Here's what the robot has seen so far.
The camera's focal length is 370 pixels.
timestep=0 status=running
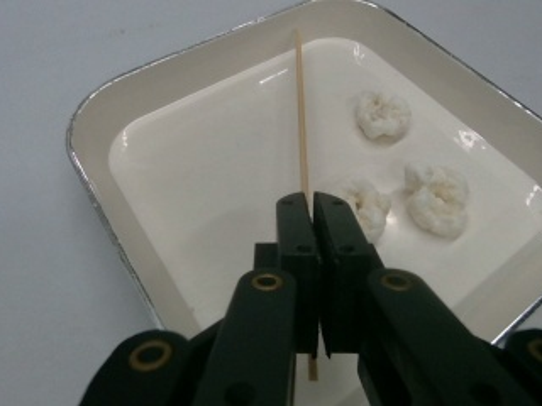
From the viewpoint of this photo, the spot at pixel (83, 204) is 0.14m away.
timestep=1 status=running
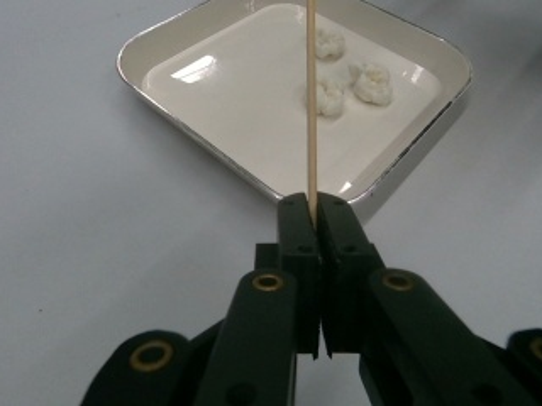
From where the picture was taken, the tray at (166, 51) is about 0.21m away.
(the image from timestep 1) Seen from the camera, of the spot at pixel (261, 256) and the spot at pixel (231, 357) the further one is the spot at pixel (261, 256).
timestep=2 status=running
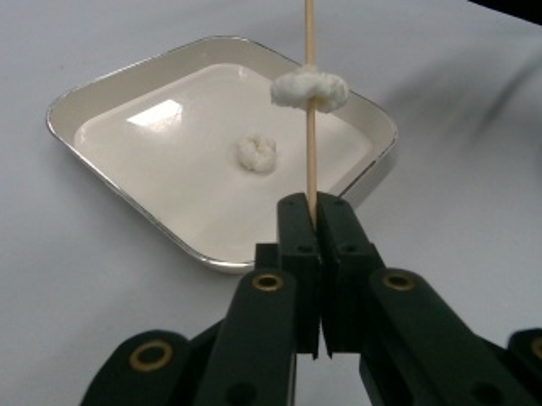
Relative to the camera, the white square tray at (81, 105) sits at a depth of 0.20m.
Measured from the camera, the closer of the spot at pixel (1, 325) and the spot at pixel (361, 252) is the spot at pixel (361, 252).
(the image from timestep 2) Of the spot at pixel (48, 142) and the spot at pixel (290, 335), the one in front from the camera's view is the spot at pixel (290, 335).
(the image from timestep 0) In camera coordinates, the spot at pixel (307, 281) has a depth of 0.08m.
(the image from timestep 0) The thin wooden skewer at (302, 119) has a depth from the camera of 0.16m.
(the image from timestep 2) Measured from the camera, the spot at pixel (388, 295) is 0.06m away.
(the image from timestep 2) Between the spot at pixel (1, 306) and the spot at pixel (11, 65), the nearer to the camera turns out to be the spot at pixel (1, 306).
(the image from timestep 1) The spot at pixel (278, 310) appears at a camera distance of 0.06m.
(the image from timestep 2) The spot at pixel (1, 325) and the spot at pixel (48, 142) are 0.10m apart.
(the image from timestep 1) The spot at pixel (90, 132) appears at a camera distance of 0.18m.
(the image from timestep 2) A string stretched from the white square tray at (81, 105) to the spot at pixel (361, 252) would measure 0.19m.
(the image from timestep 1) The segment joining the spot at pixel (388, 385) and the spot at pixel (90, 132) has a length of 0.18m.
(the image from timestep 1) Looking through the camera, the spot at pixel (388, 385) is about 0.07m away.
